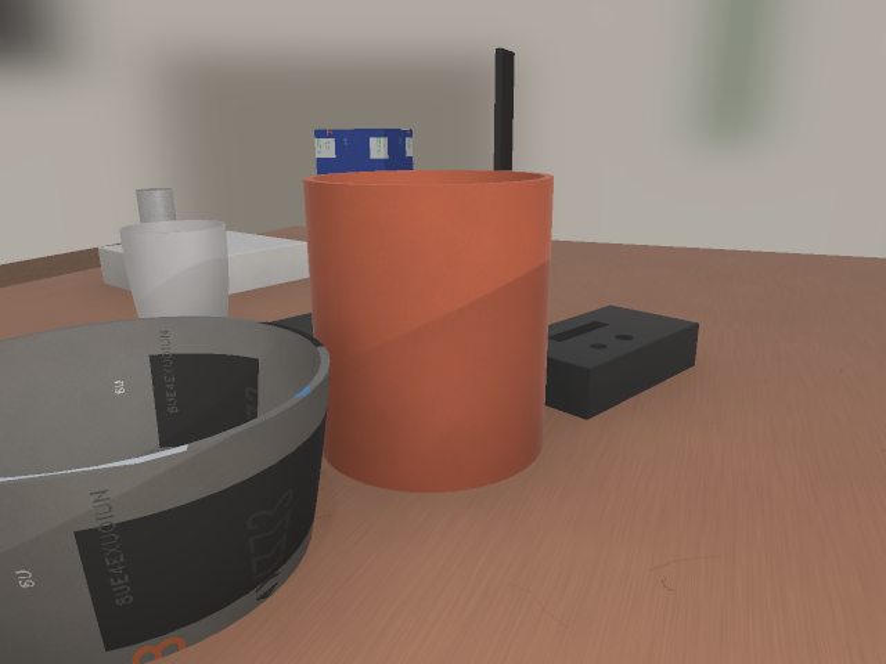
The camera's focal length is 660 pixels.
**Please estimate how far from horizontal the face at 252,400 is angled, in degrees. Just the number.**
81

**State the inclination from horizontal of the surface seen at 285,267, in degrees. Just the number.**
90

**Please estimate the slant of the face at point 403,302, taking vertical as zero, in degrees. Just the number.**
0

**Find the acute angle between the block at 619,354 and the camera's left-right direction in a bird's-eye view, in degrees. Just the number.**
44

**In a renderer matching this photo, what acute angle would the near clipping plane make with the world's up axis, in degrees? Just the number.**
17

